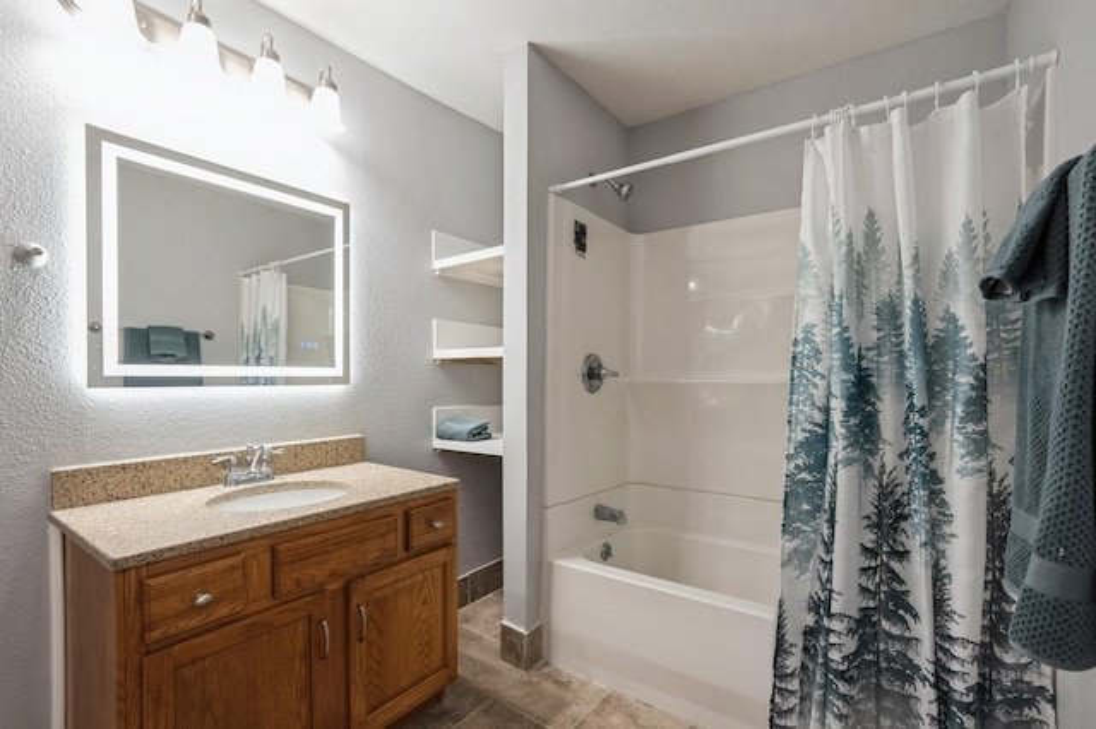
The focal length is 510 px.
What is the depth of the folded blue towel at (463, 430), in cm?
232.0
